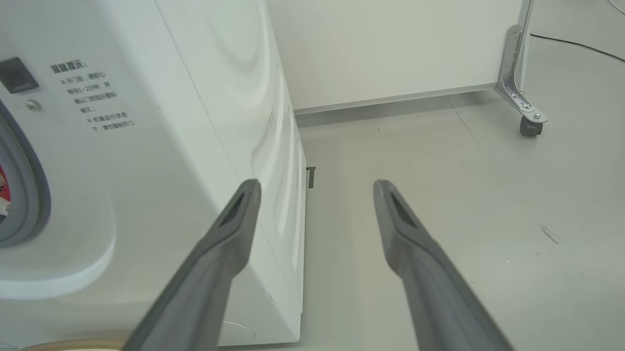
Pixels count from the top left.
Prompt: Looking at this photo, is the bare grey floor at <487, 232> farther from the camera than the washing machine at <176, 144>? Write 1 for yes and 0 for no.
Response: 1

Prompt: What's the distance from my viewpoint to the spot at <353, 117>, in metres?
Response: About 1.03 m

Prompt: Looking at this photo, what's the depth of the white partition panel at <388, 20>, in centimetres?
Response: About 75 cm

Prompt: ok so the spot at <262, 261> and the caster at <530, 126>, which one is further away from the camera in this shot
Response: The caster at <530, 126>

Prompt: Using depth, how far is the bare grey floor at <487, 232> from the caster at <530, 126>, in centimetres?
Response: About 35 cm

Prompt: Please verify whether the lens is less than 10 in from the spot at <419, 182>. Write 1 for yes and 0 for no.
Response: 0

